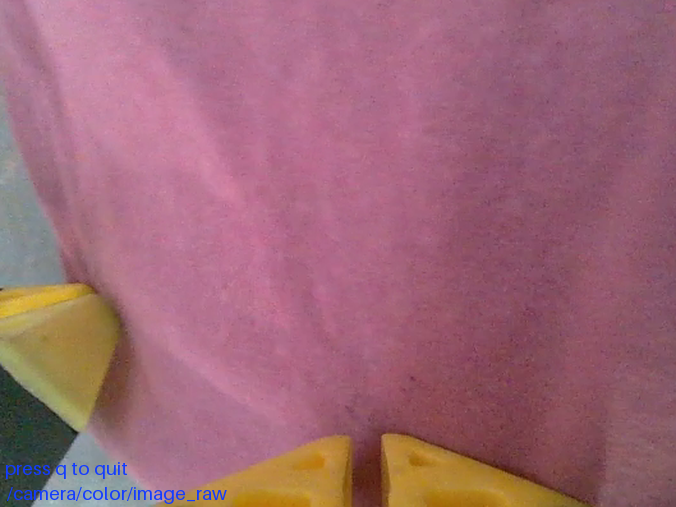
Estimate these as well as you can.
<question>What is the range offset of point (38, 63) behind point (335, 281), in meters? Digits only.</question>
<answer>0.123</answer>
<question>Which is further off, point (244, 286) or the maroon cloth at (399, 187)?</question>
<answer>point (244, 286)</answer>
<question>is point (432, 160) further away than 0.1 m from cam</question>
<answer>Nope.</answer>
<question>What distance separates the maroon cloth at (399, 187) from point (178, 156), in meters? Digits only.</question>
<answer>0.088</answer>
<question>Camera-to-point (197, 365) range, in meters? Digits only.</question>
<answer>0.149</answer>
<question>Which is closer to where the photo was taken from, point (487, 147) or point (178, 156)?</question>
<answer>point (487, 147)</answer>
